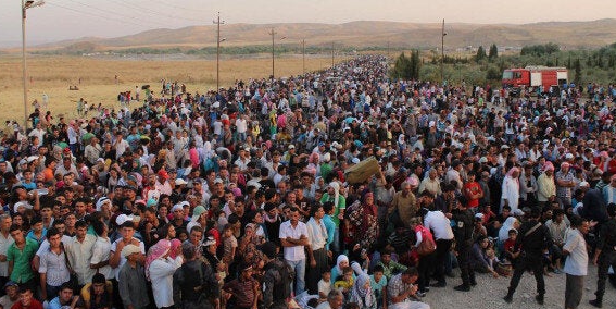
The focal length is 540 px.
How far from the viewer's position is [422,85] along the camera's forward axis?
3153 cm

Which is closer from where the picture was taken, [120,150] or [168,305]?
[168,305]

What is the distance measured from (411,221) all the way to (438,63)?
2081 inches

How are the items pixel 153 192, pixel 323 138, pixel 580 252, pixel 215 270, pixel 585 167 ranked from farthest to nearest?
pixel 323 138 → pixel 585 167 → pixel 153 192 → pixel 580 252 → pixel 215 270

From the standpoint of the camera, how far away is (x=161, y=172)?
9.03 metres

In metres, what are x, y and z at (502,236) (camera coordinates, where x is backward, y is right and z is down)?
(-8.82, 3.18, 1.34)

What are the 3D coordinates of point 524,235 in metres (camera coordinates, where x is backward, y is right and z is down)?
(-7.35, 2.95, 1.10)

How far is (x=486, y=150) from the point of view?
12.4m

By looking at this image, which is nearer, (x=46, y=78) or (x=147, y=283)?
(x=147, y=283)

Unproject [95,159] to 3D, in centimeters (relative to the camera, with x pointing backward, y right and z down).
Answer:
(-1124, -443, 10)

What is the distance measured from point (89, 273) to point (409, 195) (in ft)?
15.3

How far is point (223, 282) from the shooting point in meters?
5.98

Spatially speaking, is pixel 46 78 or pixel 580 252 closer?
pixel 580 252

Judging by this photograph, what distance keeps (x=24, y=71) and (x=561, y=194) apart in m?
17.6

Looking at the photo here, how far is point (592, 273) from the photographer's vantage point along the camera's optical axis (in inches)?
341

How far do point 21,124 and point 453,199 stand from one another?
22486 millimetres

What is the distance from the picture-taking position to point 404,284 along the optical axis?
278 inches

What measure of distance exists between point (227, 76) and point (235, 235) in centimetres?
5211

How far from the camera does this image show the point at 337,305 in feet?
19.5

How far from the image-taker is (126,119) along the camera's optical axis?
18223 millimetres

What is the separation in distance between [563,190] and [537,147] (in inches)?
91.6

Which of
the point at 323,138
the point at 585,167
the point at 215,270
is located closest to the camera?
the point at 215,270

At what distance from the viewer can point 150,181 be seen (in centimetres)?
851
